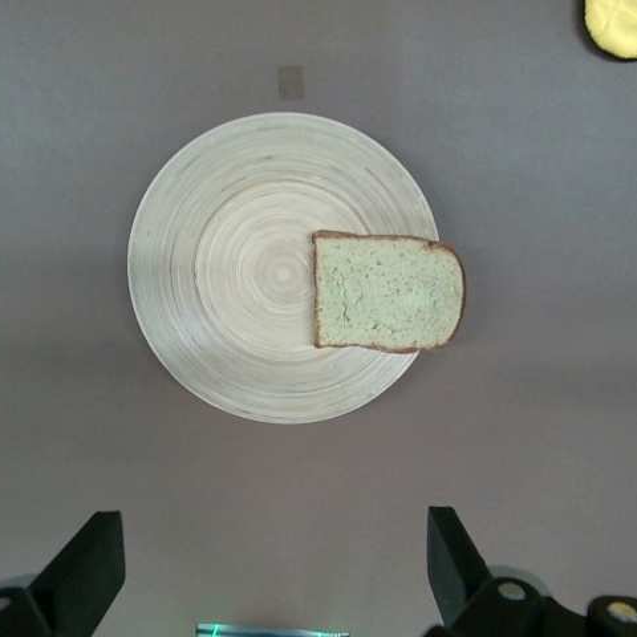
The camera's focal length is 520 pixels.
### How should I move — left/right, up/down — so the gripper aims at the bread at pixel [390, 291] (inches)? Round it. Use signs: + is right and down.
+3, -3

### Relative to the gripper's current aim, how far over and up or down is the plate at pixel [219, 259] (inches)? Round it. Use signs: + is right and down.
-3, -4

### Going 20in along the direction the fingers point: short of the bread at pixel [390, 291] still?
No.

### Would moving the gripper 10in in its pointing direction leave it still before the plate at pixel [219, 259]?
Yes.

